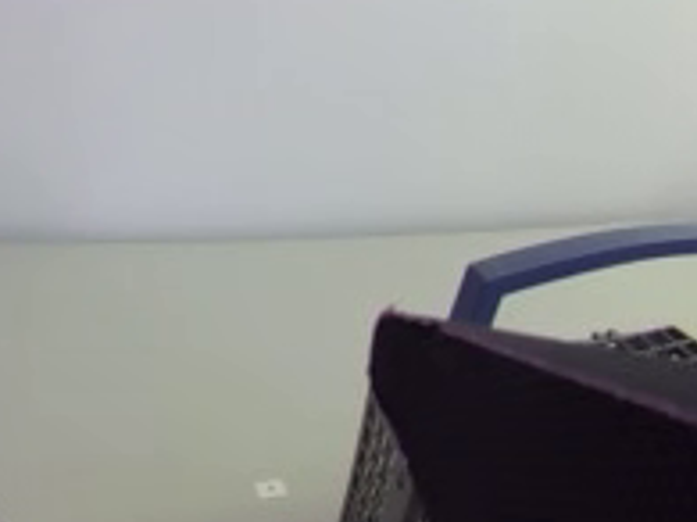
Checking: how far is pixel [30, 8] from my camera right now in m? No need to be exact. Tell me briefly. Looks like 0.67 metres.
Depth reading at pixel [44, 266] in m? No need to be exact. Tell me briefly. Maybe 0.71 metres.
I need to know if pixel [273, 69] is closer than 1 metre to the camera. Yes
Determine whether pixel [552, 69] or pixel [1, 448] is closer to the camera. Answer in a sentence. Pixel [1, 448] is the nearer one.
